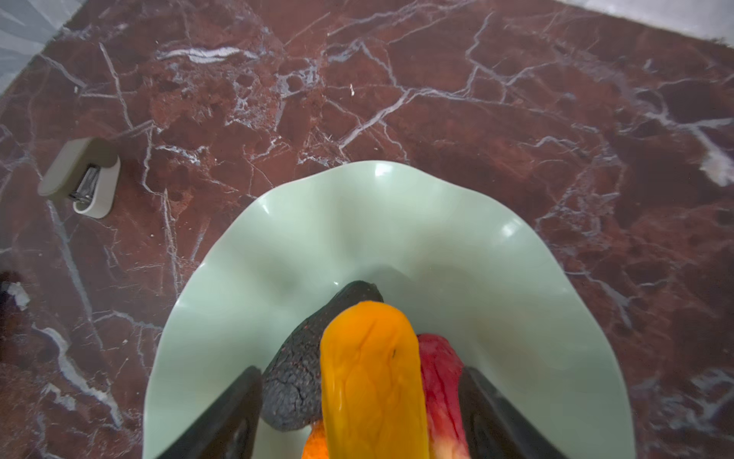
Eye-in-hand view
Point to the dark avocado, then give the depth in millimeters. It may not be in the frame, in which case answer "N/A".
(x=297, y=381), 140 millimeters
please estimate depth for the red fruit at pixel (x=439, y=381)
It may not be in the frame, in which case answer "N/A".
~141 millimeters
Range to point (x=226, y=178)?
~237 millimeters
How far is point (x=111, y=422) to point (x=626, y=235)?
~398 millimeters
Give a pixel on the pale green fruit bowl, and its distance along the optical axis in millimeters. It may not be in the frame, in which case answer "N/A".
(x=358, y=222), 165 millimeters
